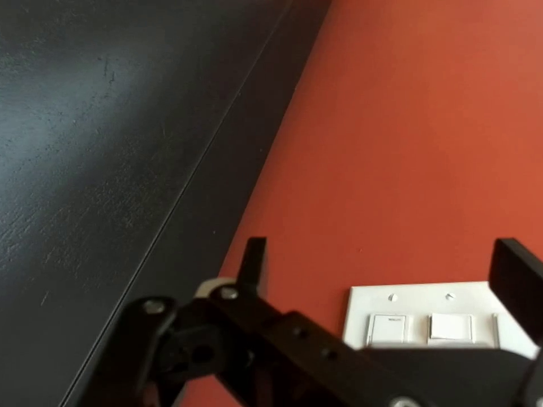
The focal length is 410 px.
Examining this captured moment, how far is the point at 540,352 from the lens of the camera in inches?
3.18

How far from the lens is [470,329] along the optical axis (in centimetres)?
29.1

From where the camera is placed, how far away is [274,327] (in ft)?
0.307

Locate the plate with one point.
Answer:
[419, 296]

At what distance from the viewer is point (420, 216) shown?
0.372 m

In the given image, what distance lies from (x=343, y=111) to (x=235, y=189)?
0.561 ft

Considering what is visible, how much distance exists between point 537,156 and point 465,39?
0.725ft

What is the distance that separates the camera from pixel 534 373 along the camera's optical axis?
0.237 feet

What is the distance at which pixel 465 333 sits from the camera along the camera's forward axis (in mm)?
291

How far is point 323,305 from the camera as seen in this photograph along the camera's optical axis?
1.216 feet

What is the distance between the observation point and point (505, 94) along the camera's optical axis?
1.345ft

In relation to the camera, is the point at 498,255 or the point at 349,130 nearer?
the point at 498,255

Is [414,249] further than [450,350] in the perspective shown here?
Yes

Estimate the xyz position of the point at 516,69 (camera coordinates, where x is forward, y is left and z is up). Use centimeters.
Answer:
(42.4, -26.1, 14.3)

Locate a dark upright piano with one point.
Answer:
(81, 141)

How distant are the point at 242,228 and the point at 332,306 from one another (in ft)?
0.534

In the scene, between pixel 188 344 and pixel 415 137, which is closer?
pixel 188 344

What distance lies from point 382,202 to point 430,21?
1.027ft

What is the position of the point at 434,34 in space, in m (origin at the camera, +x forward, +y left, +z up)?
(0.536, -0.216, 0.225)
